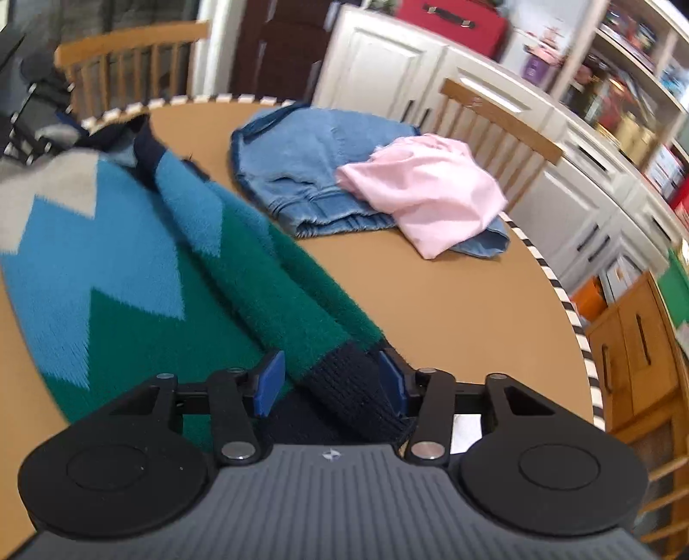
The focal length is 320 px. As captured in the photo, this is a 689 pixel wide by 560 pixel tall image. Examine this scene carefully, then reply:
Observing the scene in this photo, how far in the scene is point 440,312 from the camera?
0.298 metres

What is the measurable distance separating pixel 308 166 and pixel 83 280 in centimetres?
27.1

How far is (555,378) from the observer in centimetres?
28.7

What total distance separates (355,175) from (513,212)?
100.9cm

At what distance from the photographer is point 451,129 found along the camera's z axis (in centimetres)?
97.3

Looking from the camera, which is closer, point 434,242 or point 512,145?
point 434,242

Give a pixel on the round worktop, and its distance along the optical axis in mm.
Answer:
(452, 297), 319 mm

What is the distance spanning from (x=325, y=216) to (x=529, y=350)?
268mm

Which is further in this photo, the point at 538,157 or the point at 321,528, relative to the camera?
the point at 538,157

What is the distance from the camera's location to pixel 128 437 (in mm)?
53

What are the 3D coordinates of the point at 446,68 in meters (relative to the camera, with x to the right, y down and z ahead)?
(0.387, -0.793, 0.922)

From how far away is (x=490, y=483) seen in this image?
0.148 ft

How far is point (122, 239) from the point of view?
0.728ft

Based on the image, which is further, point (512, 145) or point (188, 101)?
point (512, 145)

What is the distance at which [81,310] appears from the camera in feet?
0.567

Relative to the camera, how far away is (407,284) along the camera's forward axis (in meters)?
0.313

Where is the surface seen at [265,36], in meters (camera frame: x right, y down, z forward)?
(-0.498, -1.672, 1.627)

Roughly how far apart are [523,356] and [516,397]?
0.261 m
